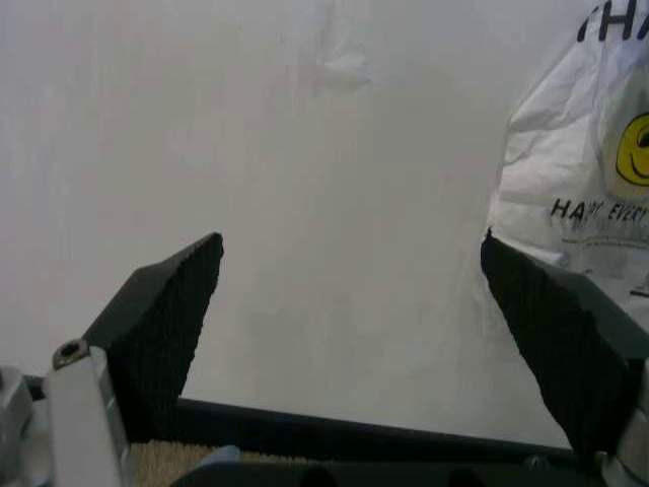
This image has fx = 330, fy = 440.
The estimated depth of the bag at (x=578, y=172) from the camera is 329 millimeters.
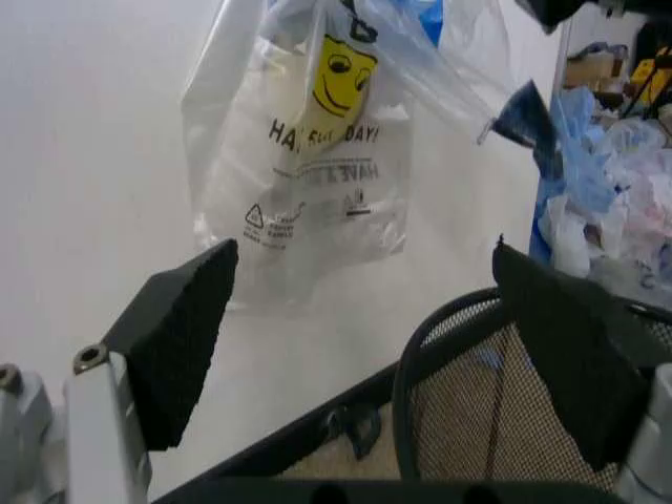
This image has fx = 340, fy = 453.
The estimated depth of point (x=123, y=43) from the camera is 279 millimeters.
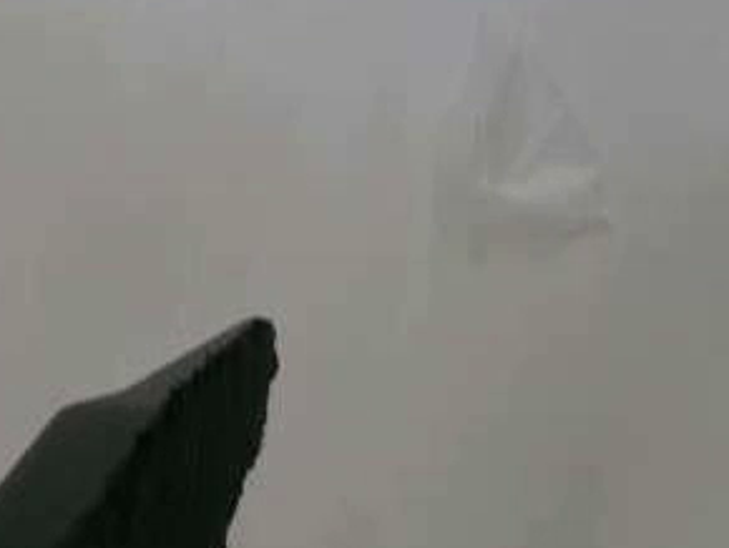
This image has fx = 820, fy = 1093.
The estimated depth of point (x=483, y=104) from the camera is 339 millimeters.
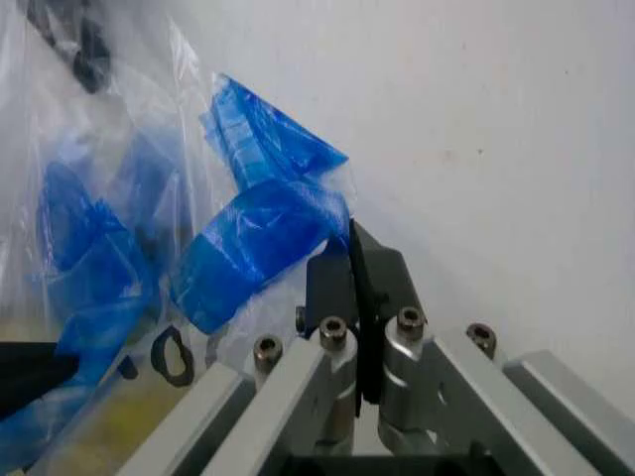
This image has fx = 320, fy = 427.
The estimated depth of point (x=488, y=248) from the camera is 208 millimeters.
